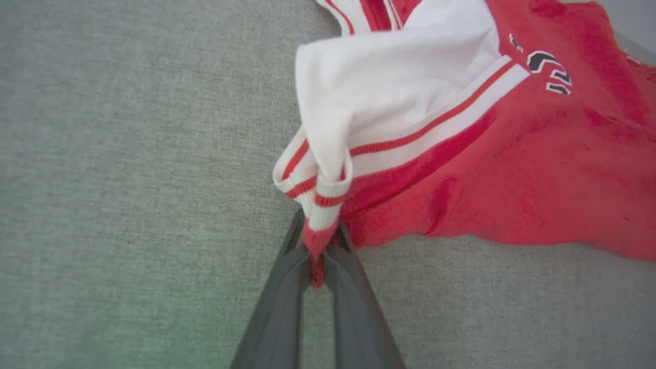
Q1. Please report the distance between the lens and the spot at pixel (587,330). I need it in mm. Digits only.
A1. 143

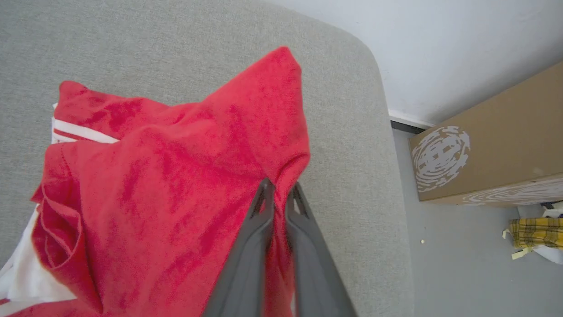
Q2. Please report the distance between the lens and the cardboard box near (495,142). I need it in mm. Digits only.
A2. 574

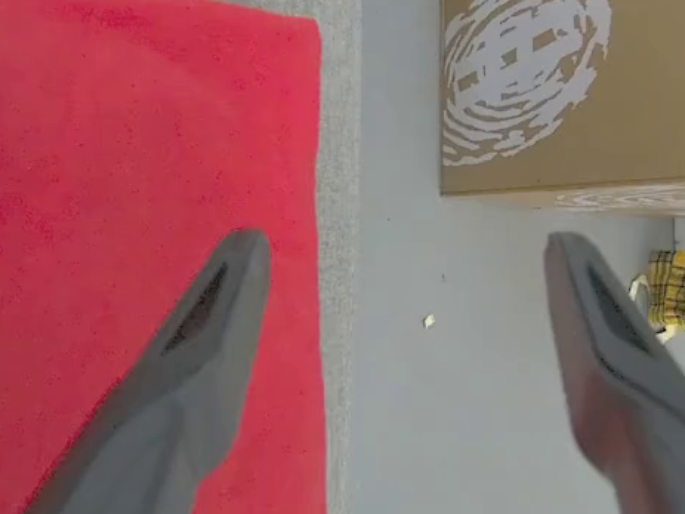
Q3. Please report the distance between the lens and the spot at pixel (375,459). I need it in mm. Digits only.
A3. 717

